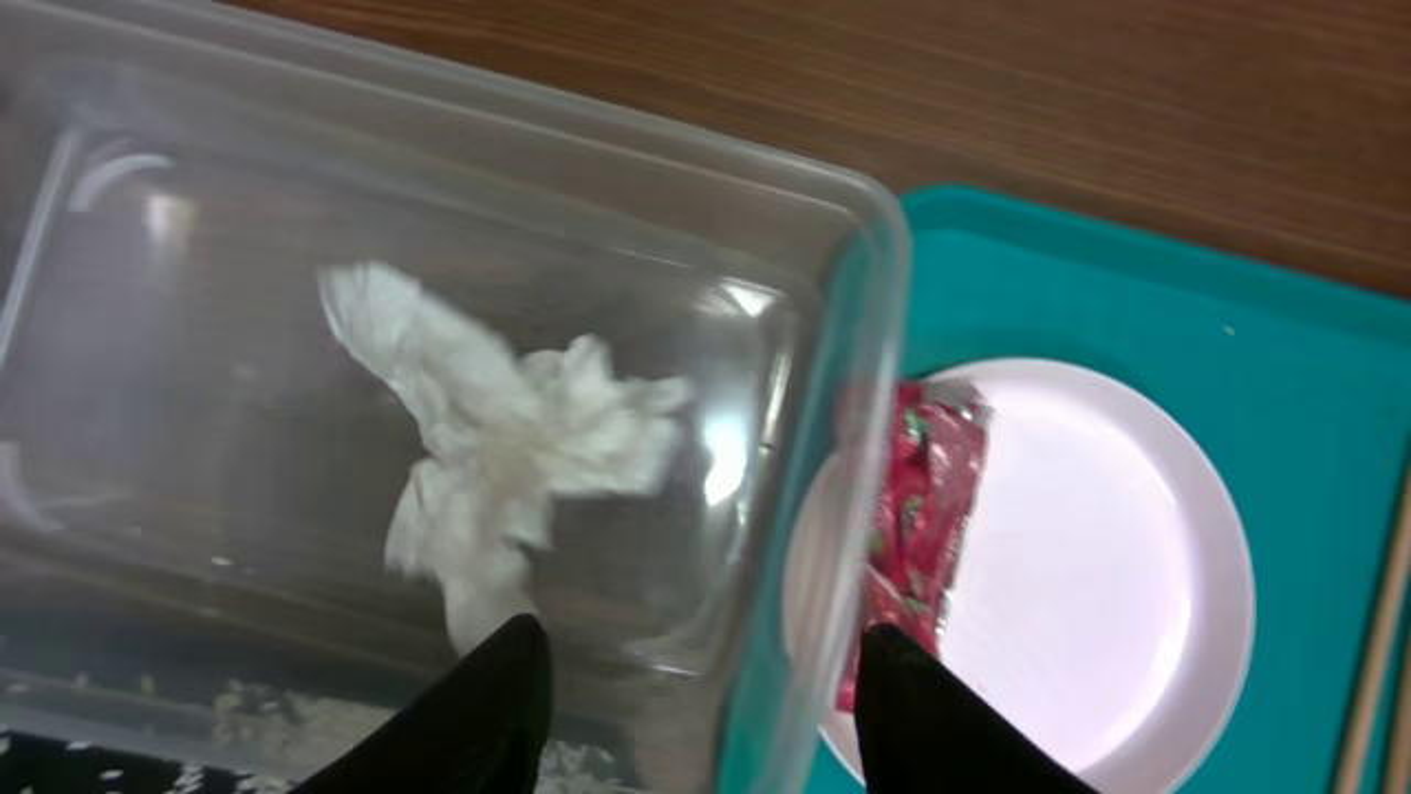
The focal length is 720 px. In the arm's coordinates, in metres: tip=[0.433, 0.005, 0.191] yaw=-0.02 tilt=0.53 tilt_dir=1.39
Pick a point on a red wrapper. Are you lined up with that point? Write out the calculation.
Red wrapper: pixel (938, 417)
Where the gripper would land: (659, 518)
Error right in the picture: about 0.101 m
Error up in the picture: about 0.040 m
Picture right, in the arm's axes = (cos(yaw), sin(yaw)) = (cos(-0.02), sin(-0.02)) = (1.000, -0.020)
Picture up, in the arm's axes = (-sin(yaw), cos(yaw)) = (0.020, 1.000)
Move = error right * picture right + error up * picture up = 0.101 * (1.000, -0.020) + 0.040 * (0.020, 1.000) = (0.102, 0.038) m
Target = tip + move = (0.433, 0.005) + (0.102, 0.038) = (0.535, 0.043) m
Distance to move = sqrt(0.102^2 + 0.038^2) = 0.109 m
Lined up (within 0.02 m)? 0.109 >= 0.02, so no
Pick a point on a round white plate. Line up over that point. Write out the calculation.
Round white plate: pixel (1099, 627)
Where the gripper would land: (659, 518)
Error right in the picture: about 0.183 m
Error up in the picture: about -0.045 m
Picture right, in the arm's axes = (cos(yaw), sin(yaw)) = (cos(-0.02), sin(-0.02)) = (1.000, -0.020)
Picture up, in the arm's axes = (-sin(yaw), cos(yaw)) = (0.020, 1.000)
Move = error right * picture right + error up * picture up = 0.183 * (1.000, -0.020) + (-0.045) * (0.020, 1.000) = (0.182, -0.049) m
Target = tip + move = (0.433, 0.005) + (0.182, -0.049) = (0.615, -0.044) m
Distance to move = sqrt(0.182^2 + (-0.049)^2) = 0.188 m
Already lined up (within 0.02 m)? 0.188 >= 0.02, so no
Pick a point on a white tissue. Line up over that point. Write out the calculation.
White tissue: pixel (541, 428)
Where the gripper would land: (659, 518)
Error right in the picture: about -0.045 m
Error up in the picture: about 0.035 m
Picture right, in the arm's axes = (cos(yaw), sin(yaw)) = (cos(-0.02), sin(-0.02)) = (1.000, -0.020)
Picture up, in the arm's axes = (-sin(yaw), cos(yaw)) = (0.020, 1.000)
Move = error right * picture right + error up * picture up = -0.045 * (1.000, -0.020) + 0.035 * (0.020, 1.000) = (-0.044, 0.036) m
Target = tip + move = (0.433, 0.005) + (-0.044, 0.036) = (0.389, 0.041) m
Distance to move = sqrt((-0.044)^2 + 0.036^2) = 0.057 m
Already lined up (within 0.02 m)? 0.057 >= 0.02, so no
